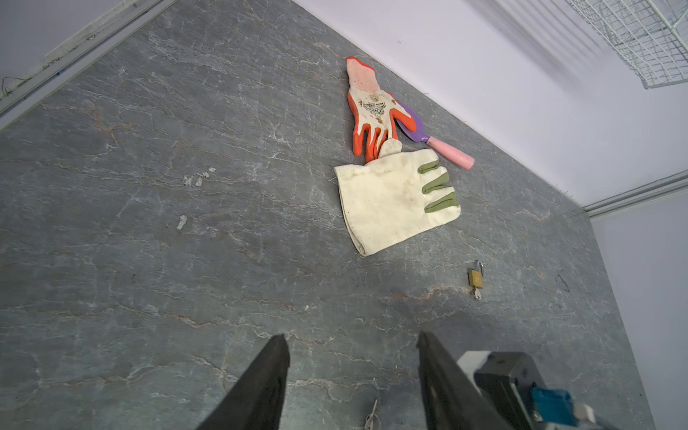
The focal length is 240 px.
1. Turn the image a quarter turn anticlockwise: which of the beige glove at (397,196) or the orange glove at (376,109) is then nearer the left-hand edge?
the orange glove
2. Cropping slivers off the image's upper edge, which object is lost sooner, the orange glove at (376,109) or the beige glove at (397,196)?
the orange glove
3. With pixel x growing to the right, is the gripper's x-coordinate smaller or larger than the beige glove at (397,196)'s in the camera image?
smaller
